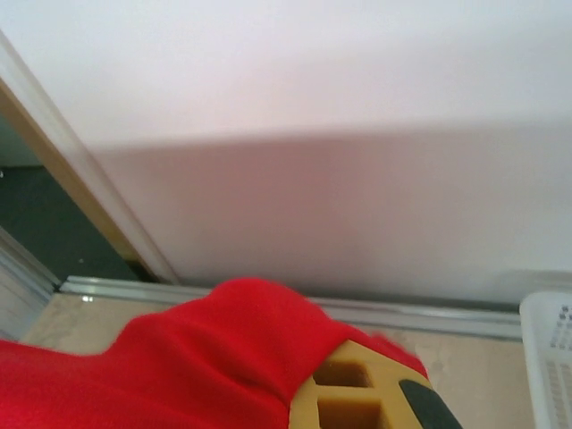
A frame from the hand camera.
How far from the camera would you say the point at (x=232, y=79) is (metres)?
It's roughly 0.436 metres from the lens.

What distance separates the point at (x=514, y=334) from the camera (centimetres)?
I'd estimate 53.0 centimetres.

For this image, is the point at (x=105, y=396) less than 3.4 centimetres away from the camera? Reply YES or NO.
NO

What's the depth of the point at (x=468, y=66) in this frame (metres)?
0.361 metres from the camera.

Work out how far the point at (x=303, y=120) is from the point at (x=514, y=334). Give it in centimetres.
Roughly 45.2 centimetres.

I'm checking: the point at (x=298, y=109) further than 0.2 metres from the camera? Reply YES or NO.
YES

